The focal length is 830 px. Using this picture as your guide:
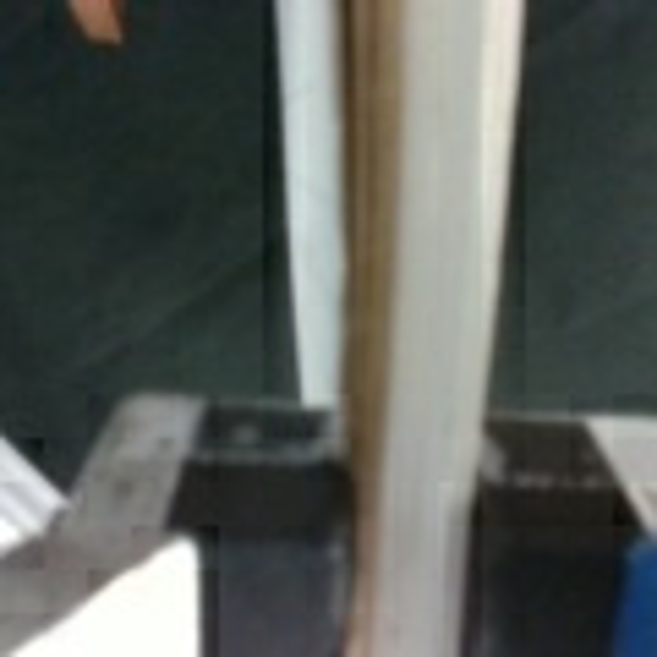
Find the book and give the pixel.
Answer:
[413, 249]

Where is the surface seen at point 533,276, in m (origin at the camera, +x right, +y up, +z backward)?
(0.129, 0.056, -0.600)

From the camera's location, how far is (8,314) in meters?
0.683

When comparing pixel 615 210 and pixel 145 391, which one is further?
pixel 145 391

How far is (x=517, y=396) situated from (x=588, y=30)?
271mm

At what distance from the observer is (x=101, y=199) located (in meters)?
0.629

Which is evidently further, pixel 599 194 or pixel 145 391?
pixel 145 391

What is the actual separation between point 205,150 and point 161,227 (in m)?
0.071

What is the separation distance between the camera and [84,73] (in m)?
0.588

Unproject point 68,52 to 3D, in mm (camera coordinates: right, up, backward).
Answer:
(-198, 209, -582)

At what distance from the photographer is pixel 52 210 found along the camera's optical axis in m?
0.637

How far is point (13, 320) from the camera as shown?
685mm

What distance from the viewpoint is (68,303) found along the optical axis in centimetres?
67.3

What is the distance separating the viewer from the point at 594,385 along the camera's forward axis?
2.098 feet

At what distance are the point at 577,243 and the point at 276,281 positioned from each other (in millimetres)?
227

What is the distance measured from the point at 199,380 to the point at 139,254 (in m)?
0.116

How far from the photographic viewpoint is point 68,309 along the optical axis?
0.675 meters
